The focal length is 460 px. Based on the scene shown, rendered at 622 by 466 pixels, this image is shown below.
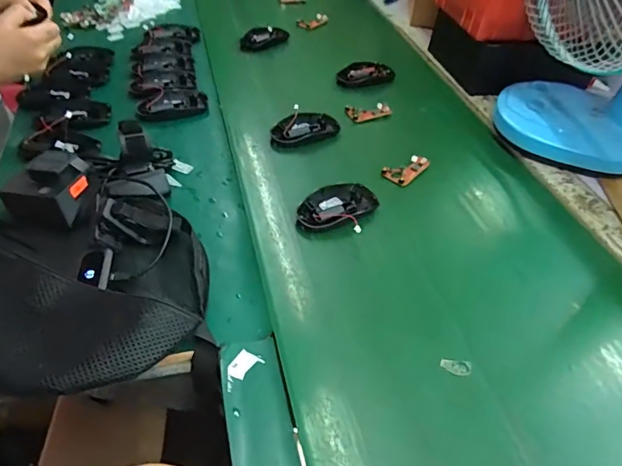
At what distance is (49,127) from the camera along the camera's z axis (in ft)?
2.026

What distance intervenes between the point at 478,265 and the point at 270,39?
601 millimetres

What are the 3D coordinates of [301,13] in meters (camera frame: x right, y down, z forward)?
(-0.022, -0.495, 1.035)

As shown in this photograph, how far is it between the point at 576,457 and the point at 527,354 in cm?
9.2

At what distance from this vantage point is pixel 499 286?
1.617 feet

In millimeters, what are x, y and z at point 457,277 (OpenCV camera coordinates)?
(158, 48, 501)

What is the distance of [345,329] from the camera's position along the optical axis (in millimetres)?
459

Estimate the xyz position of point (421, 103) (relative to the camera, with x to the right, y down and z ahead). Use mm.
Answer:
(182, -214, 765)

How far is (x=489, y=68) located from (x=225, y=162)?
0.514 m

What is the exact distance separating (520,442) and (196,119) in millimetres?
566

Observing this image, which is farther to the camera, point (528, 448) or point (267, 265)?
point (267, 265)

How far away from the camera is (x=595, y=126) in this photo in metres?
0.639

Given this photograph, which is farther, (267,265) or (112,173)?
(112,173)

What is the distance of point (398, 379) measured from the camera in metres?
0.428

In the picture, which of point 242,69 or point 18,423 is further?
point 18,423

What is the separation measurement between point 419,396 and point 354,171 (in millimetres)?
310

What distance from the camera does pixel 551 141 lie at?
64.5 cm

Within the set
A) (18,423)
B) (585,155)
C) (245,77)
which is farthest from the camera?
(18,423)

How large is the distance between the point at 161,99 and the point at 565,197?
1.913 feet

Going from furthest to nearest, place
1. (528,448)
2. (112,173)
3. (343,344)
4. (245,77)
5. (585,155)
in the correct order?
(245,77)
(585,155)
(112,173)
(343,344)
(528,448)

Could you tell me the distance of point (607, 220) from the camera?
1.894 feet

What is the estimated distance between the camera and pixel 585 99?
27.36 inches

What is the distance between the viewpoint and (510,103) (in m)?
0.688
